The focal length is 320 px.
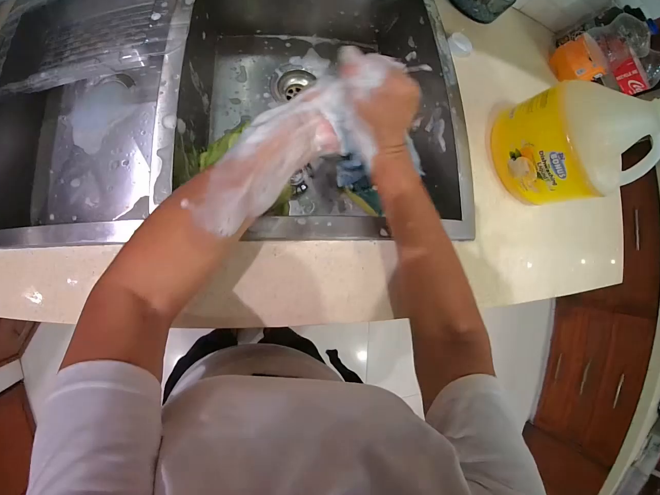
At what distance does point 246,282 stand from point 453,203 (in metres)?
0.289

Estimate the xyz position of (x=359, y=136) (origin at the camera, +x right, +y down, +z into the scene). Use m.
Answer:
(0.032, -0.111, 0.302)

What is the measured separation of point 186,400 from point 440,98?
18.94 inches

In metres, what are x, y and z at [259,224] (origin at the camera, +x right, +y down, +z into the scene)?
(-0.075, -0.025, 0.333)

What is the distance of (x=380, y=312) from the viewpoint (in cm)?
37.1

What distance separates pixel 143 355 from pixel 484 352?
307mm

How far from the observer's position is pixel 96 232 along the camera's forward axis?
526 mm

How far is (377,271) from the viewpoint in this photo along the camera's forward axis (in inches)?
14.65

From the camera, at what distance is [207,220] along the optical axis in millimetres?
228

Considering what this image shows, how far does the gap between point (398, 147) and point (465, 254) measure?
19.3 cm

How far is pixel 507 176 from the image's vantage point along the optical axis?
395 mm

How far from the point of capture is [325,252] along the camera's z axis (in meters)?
0.356

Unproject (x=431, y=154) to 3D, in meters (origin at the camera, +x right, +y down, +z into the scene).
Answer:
(0.158, -0.141, 0.454)

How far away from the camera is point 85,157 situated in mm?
453

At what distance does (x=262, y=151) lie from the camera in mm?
258

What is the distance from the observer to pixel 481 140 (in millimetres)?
410

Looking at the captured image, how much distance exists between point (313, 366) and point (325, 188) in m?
0.307
